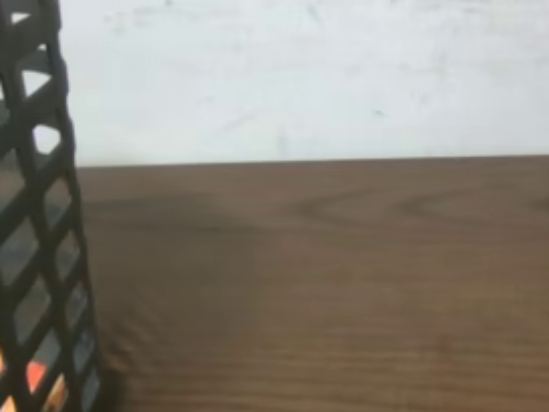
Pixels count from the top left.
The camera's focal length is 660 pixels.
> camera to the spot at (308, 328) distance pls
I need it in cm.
39.3 centimeters, roughly.
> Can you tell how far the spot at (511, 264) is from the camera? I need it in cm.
The camera is 43.8 centimeters from the spot at (511, 264).
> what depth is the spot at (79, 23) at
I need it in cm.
Depth: 59.2 centimeters.
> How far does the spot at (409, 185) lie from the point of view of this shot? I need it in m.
It's about 0.557 meters away.
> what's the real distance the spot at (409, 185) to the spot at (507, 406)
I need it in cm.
That's roughly 26.6 centimeters.
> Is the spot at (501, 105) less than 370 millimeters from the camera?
No
